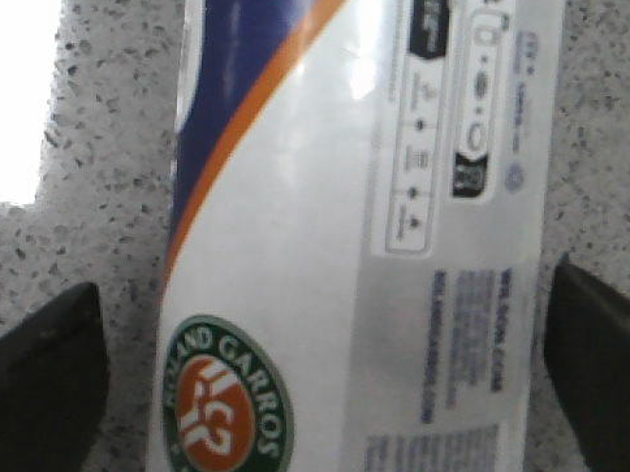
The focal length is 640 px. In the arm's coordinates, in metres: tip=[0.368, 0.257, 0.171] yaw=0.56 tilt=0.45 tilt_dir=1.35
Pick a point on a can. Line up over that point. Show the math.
Can: at (375, 1)
Where the gripper would land: (331, 321)
Offset right in the picture: about 0.001 m
Offset up in the picture: about 0.054 m
Picture right, in the arm's axes = (cos(yaw), sin(yaw)) = (cos(0.56), sin(0.56)) = (0.847, 0.531)
Picture up, in the arm's axes = (-sin(yaw), cos(yaw)) = (-0.531, 0.847)
Move = offset right * picture right + offset up * picture up = 0.001 * (0.847, 0.531) + 0.054 * (-0.531, 0.847) = (-0.028, 0.046) m
New position = tip + move = (0.368, 0.257) + (-0.028, 0.046) = (0.340, 0.303) m
Distance to move = sqrt((-0.028)^2 + 0.046^2) = 0.054 m
Lined up before moving (within 0.02 m)? 0.054 >= 0.02, so no
